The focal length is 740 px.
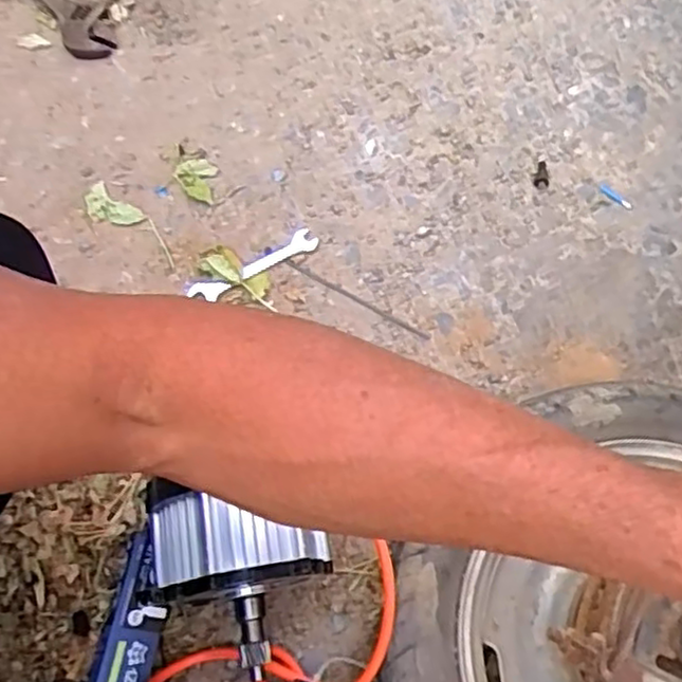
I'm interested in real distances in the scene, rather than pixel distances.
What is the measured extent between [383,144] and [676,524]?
2.159ft

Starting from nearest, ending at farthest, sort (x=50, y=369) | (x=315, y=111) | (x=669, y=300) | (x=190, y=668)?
(x=50, y=369) → (x=190, y=668) → (x=669, y=300) → (x=315, y=111)

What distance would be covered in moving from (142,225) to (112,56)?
0.237 meters

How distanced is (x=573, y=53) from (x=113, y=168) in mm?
569

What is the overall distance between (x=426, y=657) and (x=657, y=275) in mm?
464

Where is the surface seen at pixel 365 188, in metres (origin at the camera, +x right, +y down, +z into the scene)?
(0.028, -0.170, 0.816)

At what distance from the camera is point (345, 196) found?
811 millimetres

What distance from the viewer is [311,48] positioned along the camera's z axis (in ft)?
2.919

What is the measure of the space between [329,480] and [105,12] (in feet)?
2.626

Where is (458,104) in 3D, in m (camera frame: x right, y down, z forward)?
(0.140, -0.282, 0.862)

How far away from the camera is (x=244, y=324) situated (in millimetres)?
312

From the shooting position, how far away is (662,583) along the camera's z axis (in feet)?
0.859

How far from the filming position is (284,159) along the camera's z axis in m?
0.826

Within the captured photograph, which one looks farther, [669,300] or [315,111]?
[315,111]

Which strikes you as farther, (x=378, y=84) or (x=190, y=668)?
(x=378, y=84)

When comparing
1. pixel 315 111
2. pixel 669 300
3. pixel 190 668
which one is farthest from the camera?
pixel 315 111

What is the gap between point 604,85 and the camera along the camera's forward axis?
87.5cm

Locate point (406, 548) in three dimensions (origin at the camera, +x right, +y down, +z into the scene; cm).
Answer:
(5.3, 16.6, 59.3)

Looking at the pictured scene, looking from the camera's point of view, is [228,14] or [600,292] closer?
[600,292]

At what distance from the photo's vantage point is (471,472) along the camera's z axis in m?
0.279

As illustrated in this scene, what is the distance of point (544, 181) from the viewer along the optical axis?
82.1 centimetres

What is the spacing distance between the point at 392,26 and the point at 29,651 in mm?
771

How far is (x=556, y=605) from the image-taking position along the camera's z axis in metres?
0.621
